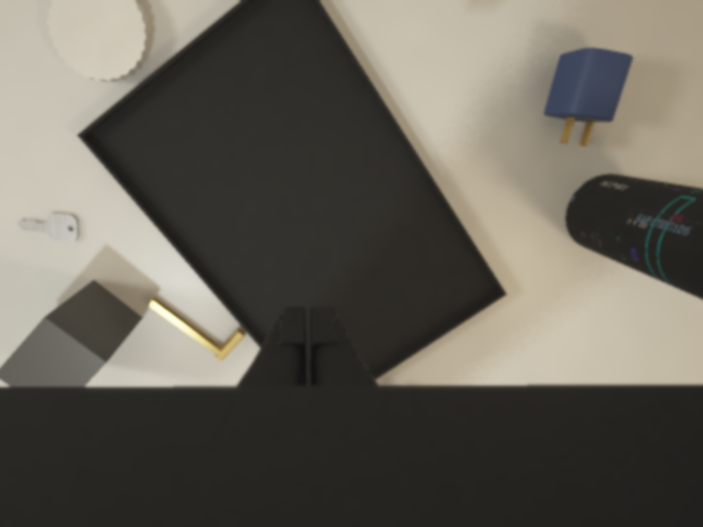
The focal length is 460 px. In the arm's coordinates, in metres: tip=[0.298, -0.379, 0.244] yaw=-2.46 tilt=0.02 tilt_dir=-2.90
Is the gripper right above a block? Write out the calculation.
Block: pixel (71, 341)
Where the gripper would land: (303, 202)
Offset right in the picture ≈ -0.133 m
Offset up in the picture ≈ -0.070 m
Picture right, in the arm's axes = (cos(yaw), sin(yaw)) = (cos(-2.46), sin(-2.46)) = (-0.777, -0.630)
Picture up, in the arm's axes = (-sin(yaw), cos(yaw)) = (0.630, -0.777)
Move = offset right · picture right + offset up · picture up = -0.133 · (-0.777, -0.630) + (-0.070) · (0.630, -0.777) = (0.059, 0.138) m
Target = tip + move = (0.298, -0.379) + (0.059, 0.138) = (0.357, -0.241) m
Distance to move = √(0.059² + 0.138²) = 0.150 m
Lined up (within 0.02 m)? 0.150 ≥ 0.02, so no
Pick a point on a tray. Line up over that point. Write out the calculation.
Tray: pixel (295, 185)
Where the gripper would land: (303, 202)
Offset right in the picture ≈ -0.006 m
Offset up in the picture ≈ 0.012 m
Picture right, in the arm's axes = (cos(yaw), sin(yaw)) = (cos(-2.46), sin(-2.46)) = (-0.777, -0.630)
Picture up, in the arm's axes = (-sin(yaw), cos(yaw)) = (0.630, -0.777)
Move = offset right · picture right + offset up · picture up = -0.006 · (-0.777, -0.630) + 0.012 · (0.630, -0.777) = (0.012, -0.006) m
Target = tip + move = (0.298, -0.379) + (0.012, -0.006) = (0.310, -0.385) m
Distance to move = √(0.012² + (-0.006)²) = 0.013 m
Lined up to begin with (within 0.02 m)? 0.013 < 0.02, so yes
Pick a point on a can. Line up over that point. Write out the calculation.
Can: pixel (693, 240)
Where the gripper would land: (303, 202)
Offset right in the picture ≈ 0.181 m
Offset up in the picture ≈ 0.000 m
Picture right, in the arm's axes = (cos(yaw), sin(yaw)) = (cos(-2.46), sin(-2.46)) = (-0.777, -0.630)
Picture up, in the arm's axes = (-sin(yaw), cos(yaw)) = (0.630, -0.777)
Move = offset right · picture right + offset up · picture up = 0.181 · (-0.777, -0.630) + 0.000 · (0.630, -0.777) = (-0.141, -0.114) m
Target = tip + move = (0.298, -0.379) + (-0.141, -0.114) = (0.157, -0.493) m
Distance to move = √((-0.141)² + (-0.114)²) = 0.181 m
Lined up to begin with (within 0.02 m)? 0.181 ≥ 0.02, so no
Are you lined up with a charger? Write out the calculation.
Charger: pixel (588, 88)
Where the gripper would land: (303, 202)
Offset right in the picture ≈ 0.161 m
Offset up in the picture ≈ 0.072 m
Picture right, in the arm's axes = (cos(yaw), sin(yaw)) = (cos(-2.46), sin(-2.46)) = (-0.777, -0.630)
Picture up, in the arm's axes = (-sin(yaw), cos(yaw)) = (0.630, -0.777)
Move = offset right · picture right + offset up · picture up = 0.161 · (-0.777, -0.630) + 0.072 · (0.630, -0.777) = (-0.080, -0.157) m
Target = tip + move = (0.298, -0.379) + (-0.080, -0.157) = (0.218, -0.536) m
Distance to move = √((-0.080)² + (-0.157)²) = 0.176 m
Lined up (within 0.02 m)? 0.176 ≥ 0.02, so no
